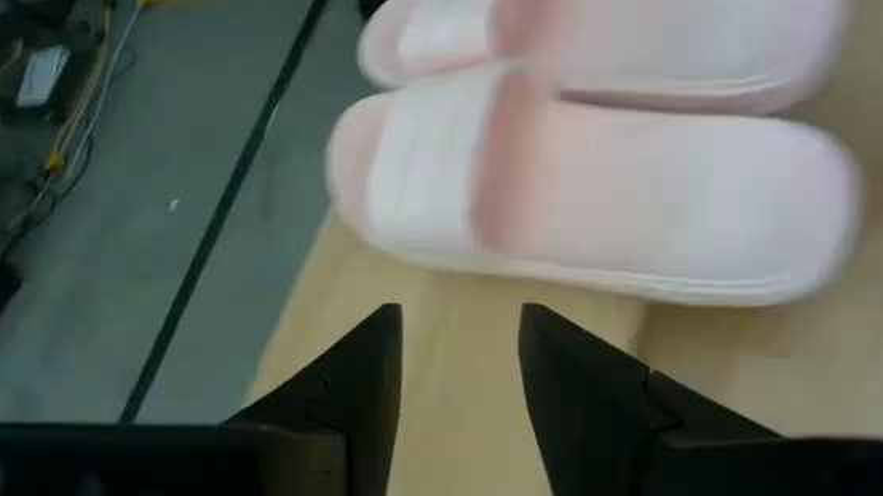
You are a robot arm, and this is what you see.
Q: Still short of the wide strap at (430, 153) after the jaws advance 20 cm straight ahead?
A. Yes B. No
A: B. No
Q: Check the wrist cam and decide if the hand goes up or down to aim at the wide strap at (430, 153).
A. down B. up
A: B. up
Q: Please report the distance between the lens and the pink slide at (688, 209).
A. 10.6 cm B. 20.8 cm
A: B. 20.8 cm
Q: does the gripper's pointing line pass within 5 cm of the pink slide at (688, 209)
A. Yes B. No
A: B. No
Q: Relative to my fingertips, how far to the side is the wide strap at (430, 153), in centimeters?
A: Left by 0.2 cm.
